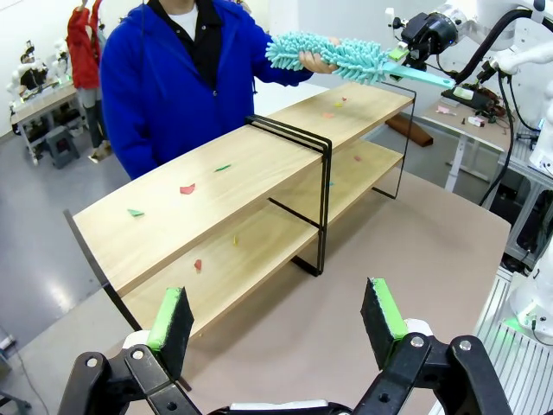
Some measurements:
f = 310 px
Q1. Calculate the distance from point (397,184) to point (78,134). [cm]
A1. 397.4 centimeters.

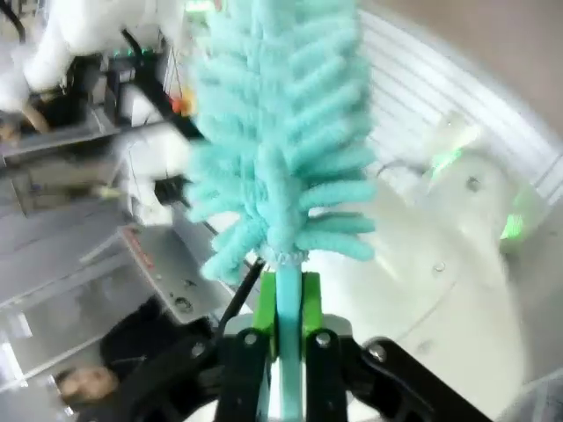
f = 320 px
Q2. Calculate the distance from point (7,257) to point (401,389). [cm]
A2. 311.4 centimeters.

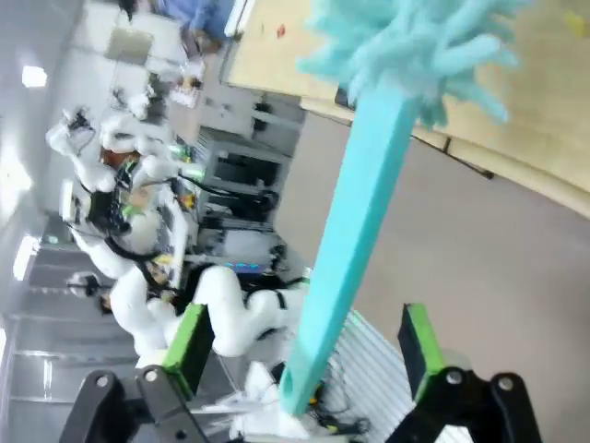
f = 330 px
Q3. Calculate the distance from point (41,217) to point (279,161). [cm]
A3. 536.3 centimeters.

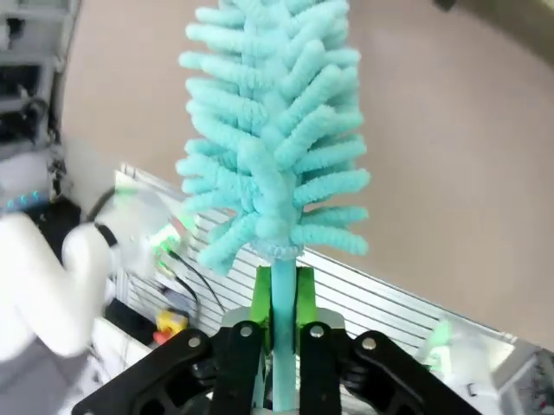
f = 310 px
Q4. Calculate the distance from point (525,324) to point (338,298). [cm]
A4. 39.0 centimeters.

